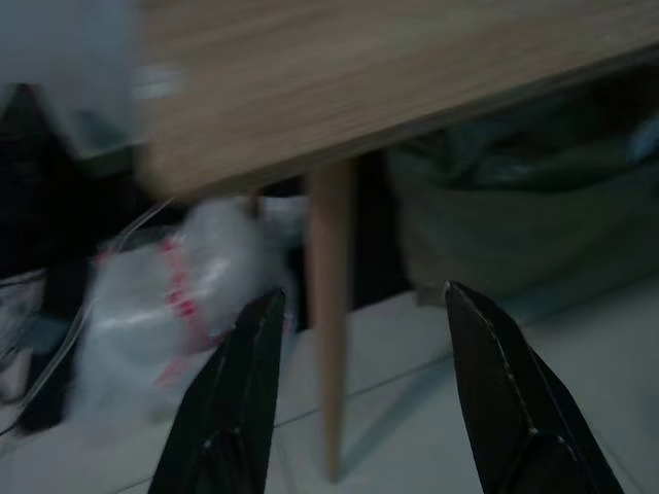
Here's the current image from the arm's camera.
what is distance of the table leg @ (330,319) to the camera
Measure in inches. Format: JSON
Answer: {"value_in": 18.5}
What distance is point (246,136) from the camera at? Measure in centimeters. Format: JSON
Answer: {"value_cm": 23.7}
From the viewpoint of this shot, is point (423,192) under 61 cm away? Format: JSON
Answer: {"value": false}
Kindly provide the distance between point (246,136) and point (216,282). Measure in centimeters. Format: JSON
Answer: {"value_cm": 58.0}
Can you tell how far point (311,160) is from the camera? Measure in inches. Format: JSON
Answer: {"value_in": 8.9}
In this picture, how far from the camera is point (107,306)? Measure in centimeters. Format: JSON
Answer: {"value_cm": 75.9}
